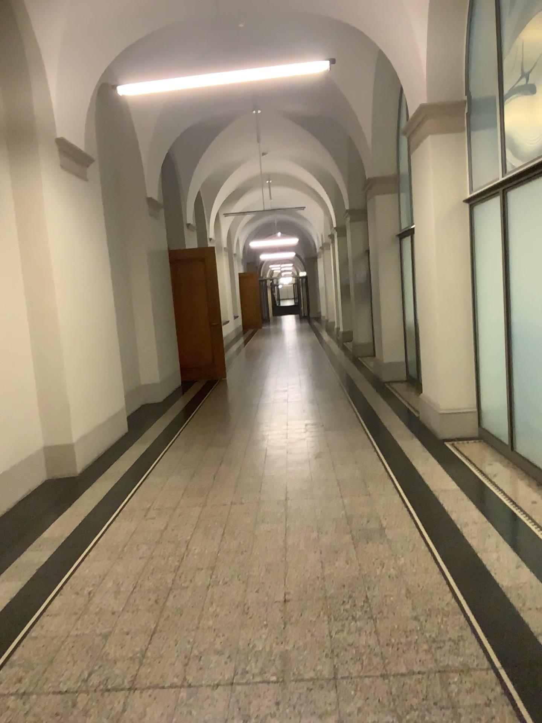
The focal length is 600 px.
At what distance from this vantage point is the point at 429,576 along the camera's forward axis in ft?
10.0

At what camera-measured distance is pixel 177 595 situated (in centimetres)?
307

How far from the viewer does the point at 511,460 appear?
192 inches

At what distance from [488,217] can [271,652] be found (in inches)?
148

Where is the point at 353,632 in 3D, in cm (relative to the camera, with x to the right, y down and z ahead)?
(35, 119, 262)

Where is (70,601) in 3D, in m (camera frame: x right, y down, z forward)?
(-1.03, 1.24, 3.08)

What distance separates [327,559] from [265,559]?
13.9 inches

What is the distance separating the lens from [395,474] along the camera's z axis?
187 inches

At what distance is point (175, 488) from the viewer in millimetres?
4758

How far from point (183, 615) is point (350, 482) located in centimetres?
205

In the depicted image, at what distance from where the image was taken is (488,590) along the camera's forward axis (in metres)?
2.88

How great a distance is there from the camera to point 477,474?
4.59 m

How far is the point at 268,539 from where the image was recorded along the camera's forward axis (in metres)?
3.70

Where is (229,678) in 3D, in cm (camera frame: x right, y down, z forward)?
(-17, 126, 239)

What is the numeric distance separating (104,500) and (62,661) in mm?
2124

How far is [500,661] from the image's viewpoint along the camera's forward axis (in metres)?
2.37
